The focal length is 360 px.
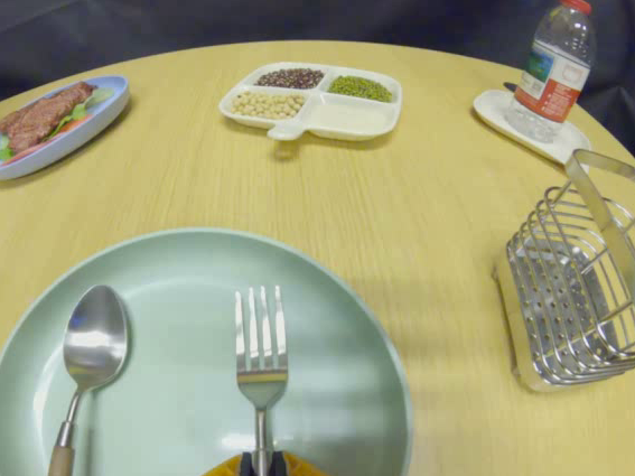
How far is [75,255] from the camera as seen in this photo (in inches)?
8.06

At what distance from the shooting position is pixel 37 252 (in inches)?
8.15

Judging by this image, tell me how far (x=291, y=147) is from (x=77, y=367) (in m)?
0.242

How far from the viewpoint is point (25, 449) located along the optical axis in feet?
0.335

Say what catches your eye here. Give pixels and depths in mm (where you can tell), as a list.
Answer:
- spoon [85, 383]: 134 mm
- wire cutlery holder [596, 283]
- divided tray [315, 99]: 319 mm
- tabletop [445, 194]: 261 mm
- blue plate [63, 147]: 262 mm
- water bottle [553, 71]

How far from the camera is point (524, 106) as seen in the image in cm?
31.3

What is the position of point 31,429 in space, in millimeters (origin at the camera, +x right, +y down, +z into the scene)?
(-145, 104, 113)

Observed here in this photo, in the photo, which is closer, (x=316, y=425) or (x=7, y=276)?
(x=316, y=425)

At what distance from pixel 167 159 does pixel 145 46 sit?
530 millimetres

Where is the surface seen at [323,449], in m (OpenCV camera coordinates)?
(0.005, 0.101, 0.127)

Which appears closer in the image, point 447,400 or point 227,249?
point 447,400

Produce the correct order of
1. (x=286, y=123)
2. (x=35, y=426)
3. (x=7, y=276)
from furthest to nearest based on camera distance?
(x=286, y=123) > (x=7, y=276) > (x=35, y=426)

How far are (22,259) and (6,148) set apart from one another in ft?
0.686

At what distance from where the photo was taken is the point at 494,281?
0.669ft

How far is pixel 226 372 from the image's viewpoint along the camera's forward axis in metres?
0.152

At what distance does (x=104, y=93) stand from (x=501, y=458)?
51.9cm

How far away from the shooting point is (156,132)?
314 millimetres

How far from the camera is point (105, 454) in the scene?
115 millimetres
